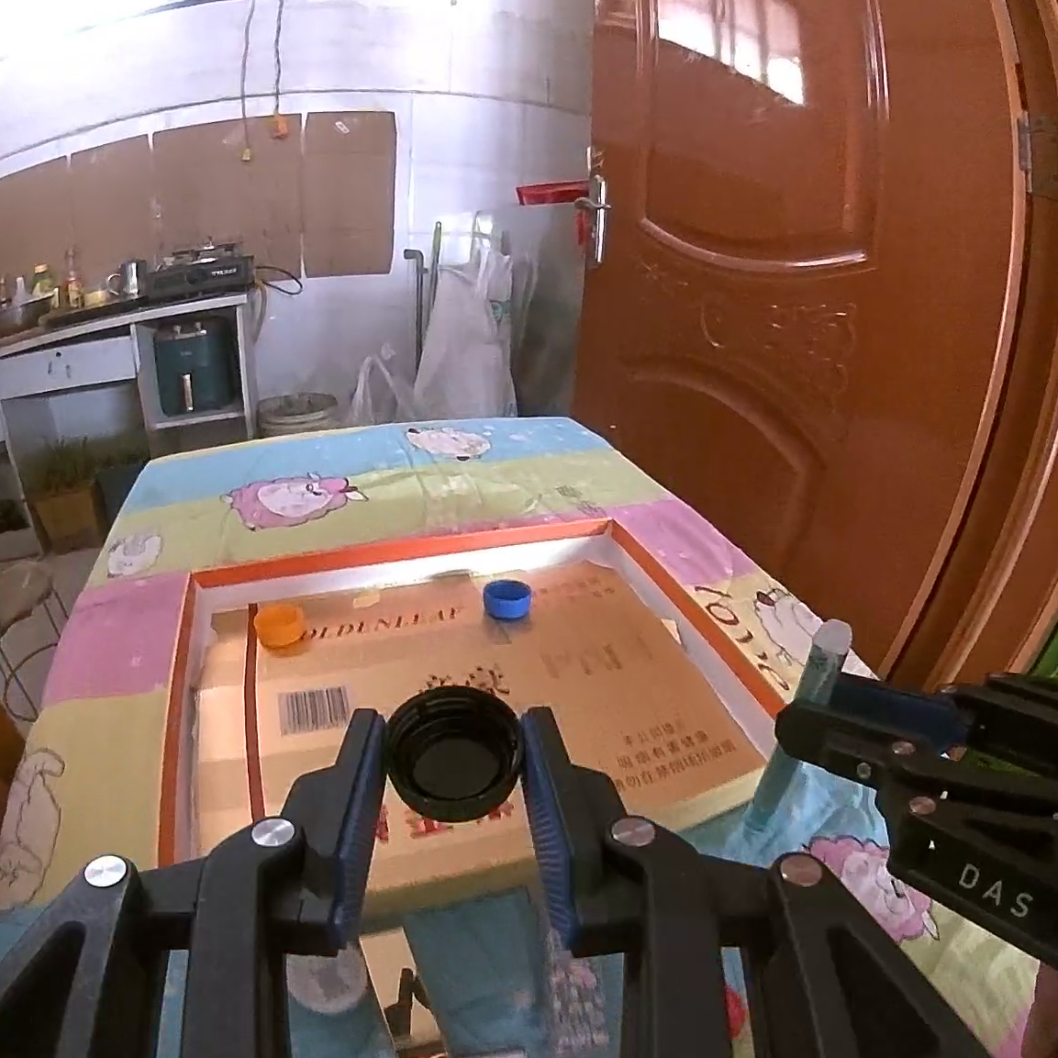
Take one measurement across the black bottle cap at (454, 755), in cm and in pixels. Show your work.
Real size ≈ 3.1 cm
Edge pixels: (454, 685), (454, 823)
Apparent size = 823 - 685 = 138 px
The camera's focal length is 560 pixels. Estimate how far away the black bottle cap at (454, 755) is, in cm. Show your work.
Distance from the camera = focal length · real size / apparent size = 560 · 3.1 / 138 = 12.6 cm
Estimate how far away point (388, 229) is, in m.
1.78
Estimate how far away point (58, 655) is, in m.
0.30
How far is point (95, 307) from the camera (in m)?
1.24
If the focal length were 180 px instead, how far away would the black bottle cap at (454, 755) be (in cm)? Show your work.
Distance from the camera = focal length · real size / apparent size = 180 · 3.1 / 138 = 4.0 cm
